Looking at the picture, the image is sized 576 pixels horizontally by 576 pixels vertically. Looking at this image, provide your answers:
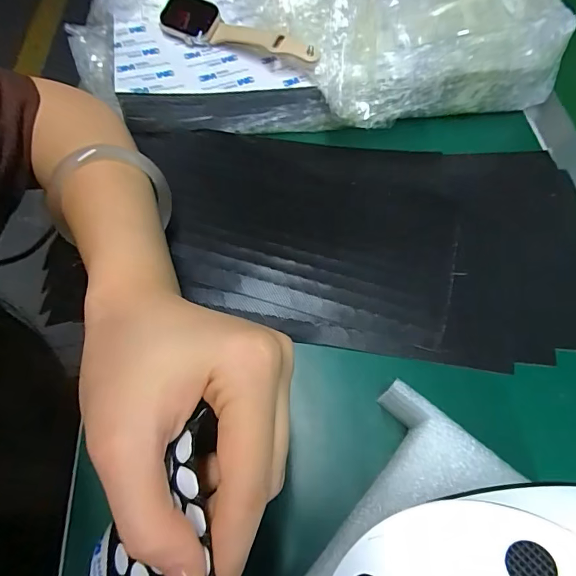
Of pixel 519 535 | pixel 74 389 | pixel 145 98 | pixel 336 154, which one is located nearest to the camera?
pixel 519 535

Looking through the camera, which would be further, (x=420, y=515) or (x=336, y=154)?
(x=336, y=154)

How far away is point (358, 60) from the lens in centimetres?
30.6

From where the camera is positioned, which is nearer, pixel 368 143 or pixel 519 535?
pixel 519 535

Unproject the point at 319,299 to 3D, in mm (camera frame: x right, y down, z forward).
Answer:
(20, 7, 250)

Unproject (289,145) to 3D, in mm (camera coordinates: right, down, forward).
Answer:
(2, -114, 328)

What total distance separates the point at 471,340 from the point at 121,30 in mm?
346

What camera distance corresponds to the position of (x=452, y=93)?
0.323m

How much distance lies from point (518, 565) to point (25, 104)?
30.1cm

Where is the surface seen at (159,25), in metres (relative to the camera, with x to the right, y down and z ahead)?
(-0.100, -0.206, 0.329)

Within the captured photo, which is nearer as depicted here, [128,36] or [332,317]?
[332,317]

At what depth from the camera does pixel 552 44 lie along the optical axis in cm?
30.2

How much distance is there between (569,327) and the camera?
25.3cm

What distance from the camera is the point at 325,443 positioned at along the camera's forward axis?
23.9 centimetres

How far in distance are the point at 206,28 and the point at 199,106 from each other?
6.2 centimetres

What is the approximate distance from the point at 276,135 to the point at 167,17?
11.6cm

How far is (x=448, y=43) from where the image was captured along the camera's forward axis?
0.294 m

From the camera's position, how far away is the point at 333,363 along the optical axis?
24.7 cm

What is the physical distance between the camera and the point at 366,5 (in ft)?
1.032

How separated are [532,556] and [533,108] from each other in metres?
0.387

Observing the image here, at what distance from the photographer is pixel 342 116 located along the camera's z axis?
0.301 metres

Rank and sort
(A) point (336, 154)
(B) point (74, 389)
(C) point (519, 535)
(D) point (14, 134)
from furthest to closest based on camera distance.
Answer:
(B) point (74, 389) > (A) point (336, 154) > (D) point (14, 134) > (C) point (519, 535)

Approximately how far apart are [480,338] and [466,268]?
4.9 cm
